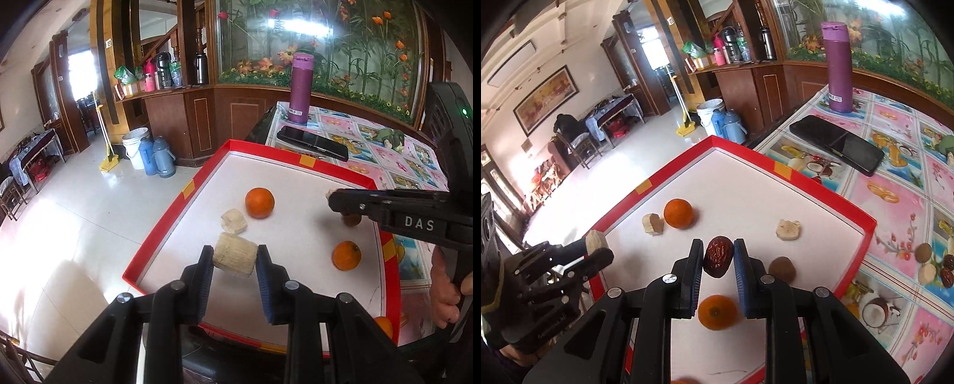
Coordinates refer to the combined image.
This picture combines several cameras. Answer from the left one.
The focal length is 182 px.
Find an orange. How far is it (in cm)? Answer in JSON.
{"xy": [259, 202], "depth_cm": 18.9}
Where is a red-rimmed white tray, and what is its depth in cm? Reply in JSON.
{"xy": [189, 189], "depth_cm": 21.2}
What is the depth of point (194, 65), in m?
1.184
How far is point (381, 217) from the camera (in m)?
0.086
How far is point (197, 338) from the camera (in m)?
0.121
